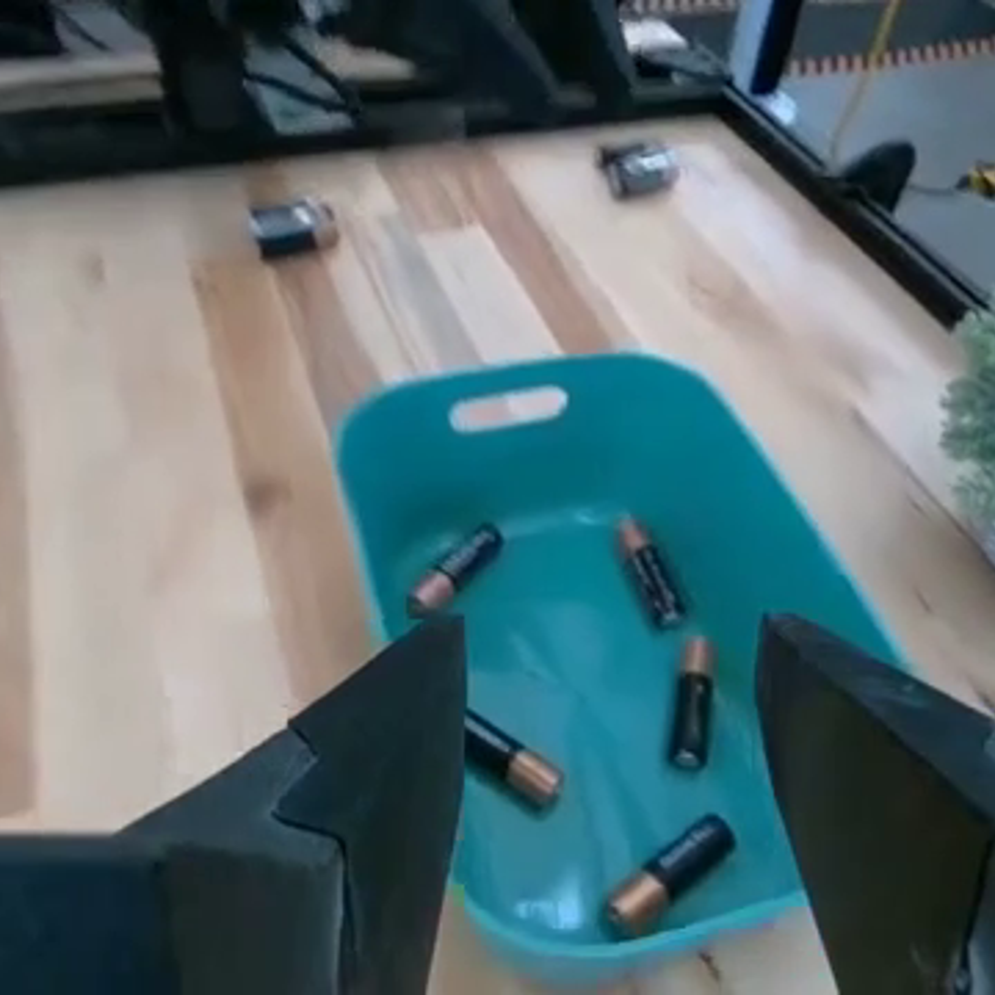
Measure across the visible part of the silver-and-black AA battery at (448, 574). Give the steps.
Actual span ≈ 4.9 cm
Opposite edges: (411, 612), (495, 528)
Span in the image = sqrt((495 - 411)^2 + (612 - 528)^2) = 119 px
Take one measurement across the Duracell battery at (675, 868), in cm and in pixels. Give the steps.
Actual span ≈ 5.0 cm
Opposite edges: (611, 929), (724, 824)
Span in the image = sqrt((724 - 611)^2 + (929 - 824)^2) = 154 px
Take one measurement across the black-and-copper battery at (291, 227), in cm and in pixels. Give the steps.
Actual span ≈ 4.6 cm
Opposite edges: (255, 235), (334, 219)
Span in the image = sqrt((334 - 255)^2 + (235 - 219)^2) = 81 px
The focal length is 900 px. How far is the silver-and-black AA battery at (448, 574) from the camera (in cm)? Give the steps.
Distance from the camera = focal length * actual span / span in the image = 900 * 4.9 / 119 = 37.1 cm
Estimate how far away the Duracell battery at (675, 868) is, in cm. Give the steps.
Distance from the camera = focal length * actual span / span in the image = 900 * 5.0 / 154 = 29.2 cm
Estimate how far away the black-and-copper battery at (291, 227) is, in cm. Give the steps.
Distance from the camera = focal length * actual span / span in the image = 900 * 4.6 / 81 = 51.1 cm
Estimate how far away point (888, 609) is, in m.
0.378
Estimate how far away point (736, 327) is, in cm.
50.1
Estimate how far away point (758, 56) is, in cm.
246.2
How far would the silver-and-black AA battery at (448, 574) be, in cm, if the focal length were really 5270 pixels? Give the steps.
Distance from the camera = focal length * actual span / span in the image = 5270 * 4.9 / 119 = 217.0 cm
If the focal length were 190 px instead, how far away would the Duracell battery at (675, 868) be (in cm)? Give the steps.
Distance from the camera = focal length * actual span / span in the image = 190 * 5.0 / 154 = 6.2 cm
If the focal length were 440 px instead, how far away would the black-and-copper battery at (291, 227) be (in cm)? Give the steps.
Distance from the camera = focal length * actual span / span in the image = 440 * 4.6 / 81 = 25.0 cm
